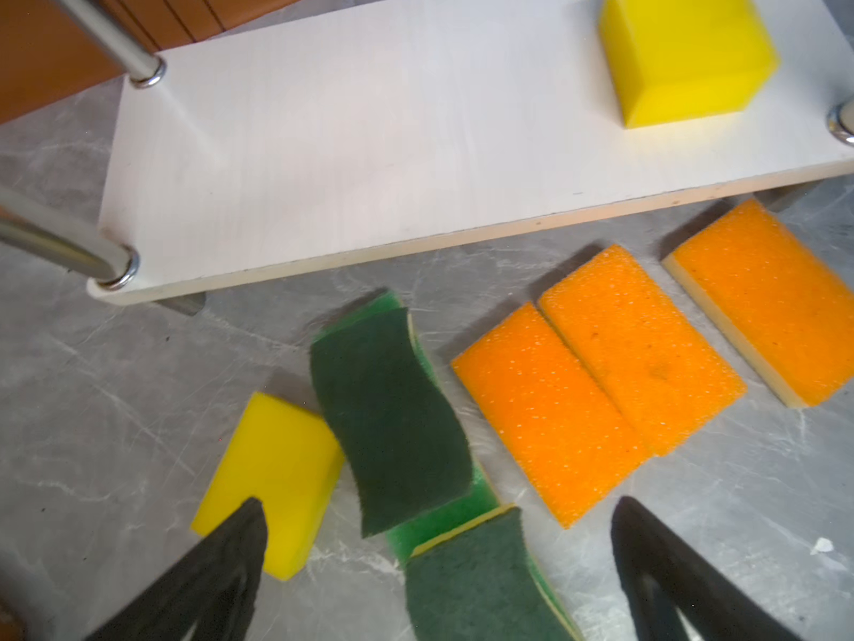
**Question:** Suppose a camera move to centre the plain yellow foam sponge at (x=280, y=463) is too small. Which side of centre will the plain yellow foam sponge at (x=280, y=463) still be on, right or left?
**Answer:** left

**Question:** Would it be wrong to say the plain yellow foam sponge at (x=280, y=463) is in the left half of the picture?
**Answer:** no

